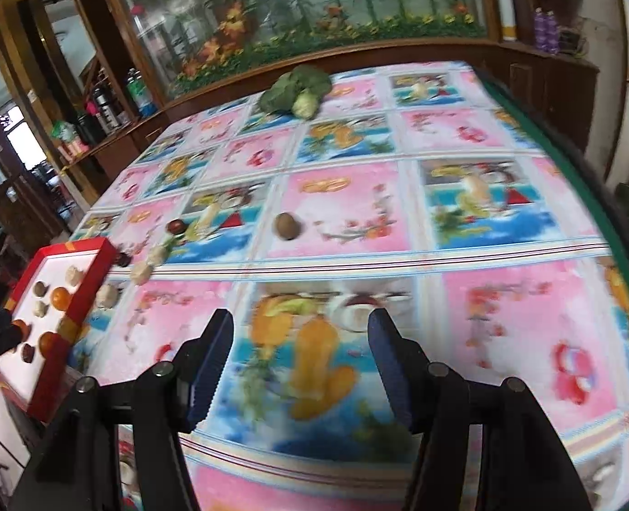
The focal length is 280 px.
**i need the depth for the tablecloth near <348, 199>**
253 mm.

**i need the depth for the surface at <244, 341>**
182 mm.

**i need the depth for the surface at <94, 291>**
258 mm.

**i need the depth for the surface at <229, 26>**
906 mm.

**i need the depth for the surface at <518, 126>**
273 mm.

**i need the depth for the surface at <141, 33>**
901 mm.

